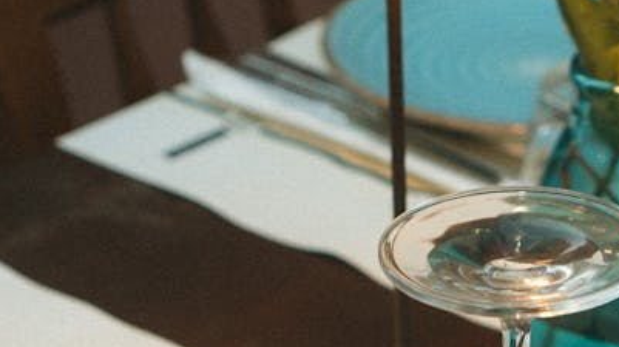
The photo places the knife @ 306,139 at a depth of 1.22 m.
